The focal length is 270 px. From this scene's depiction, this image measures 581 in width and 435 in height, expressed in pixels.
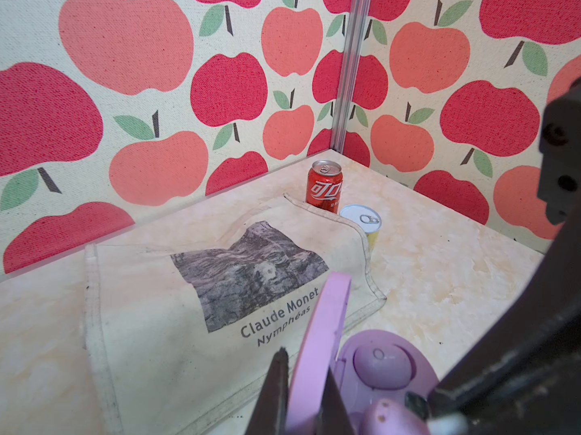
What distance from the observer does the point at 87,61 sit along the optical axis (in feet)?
1.314

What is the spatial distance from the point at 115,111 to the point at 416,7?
66.2 cm

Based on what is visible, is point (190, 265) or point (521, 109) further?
point (521, 109)

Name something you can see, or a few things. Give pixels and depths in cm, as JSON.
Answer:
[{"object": "yellow can", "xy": [362, 223], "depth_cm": 46.4}, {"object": "lilac charging case", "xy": [420, 364], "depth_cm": 10.4}, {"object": "red can", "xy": [324, 186], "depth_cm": 48.1}, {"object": "printed cloth bag", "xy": [168, 308], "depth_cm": 28.0}]

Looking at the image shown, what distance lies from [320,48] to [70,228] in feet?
2.152

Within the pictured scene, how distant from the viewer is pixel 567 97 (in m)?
0.092

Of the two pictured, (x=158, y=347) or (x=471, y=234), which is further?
(x=471, y=234)

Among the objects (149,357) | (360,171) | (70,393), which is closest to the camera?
(149,357)

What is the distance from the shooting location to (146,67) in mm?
454

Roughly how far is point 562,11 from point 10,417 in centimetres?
92.2

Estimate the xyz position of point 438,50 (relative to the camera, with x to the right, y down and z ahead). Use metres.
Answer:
(0.337, -0.356, 0.598)

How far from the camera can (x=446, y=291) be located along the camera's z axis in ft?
1.456

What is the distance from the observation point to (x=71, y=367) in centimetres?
32.6

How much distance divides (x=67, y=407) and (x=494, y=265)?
0.651 m

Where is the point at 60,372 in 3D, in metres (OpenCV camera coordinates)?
(-0.259, 0.164, 0.321)

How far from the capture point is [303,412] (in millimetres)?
69

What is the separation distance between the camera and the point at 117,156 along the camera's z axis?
0.478 metres

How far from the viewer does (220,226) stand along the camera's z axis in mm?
530
